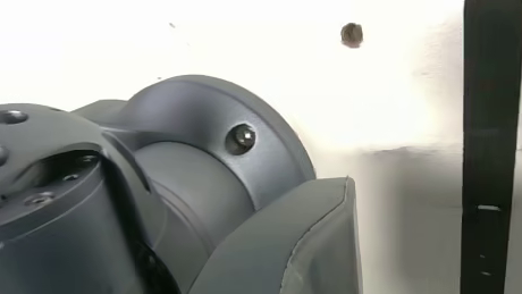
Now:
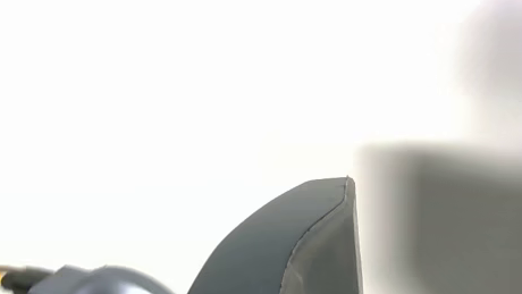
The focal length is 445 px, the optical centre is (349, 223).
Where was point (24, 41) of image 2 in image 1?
out of view
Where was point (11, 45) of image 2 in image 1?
out of view
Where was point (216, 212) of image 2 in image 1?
out of view
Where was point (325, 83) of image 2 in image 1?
out of view
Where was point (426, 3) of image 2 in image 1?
out of view
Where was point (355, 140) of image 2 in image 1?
out of view
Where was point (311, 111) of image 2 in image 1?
out of view
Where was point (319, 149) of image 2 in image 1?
out of view
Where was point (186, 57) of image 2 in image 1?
out of view
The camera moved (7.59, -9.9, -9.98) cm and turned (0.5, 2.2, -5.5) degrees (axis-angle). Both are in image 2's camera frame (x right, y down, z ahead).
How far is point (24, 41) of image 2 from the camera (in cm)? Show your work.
Match in image 1: out of view, so can't triangulate
Estimated depth ≈ 22.5 cm
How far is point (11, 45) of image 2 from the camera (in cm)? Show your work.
Match in image 1: out of view, so can't triangulate
Estimated depth ≈ 22.8 cm
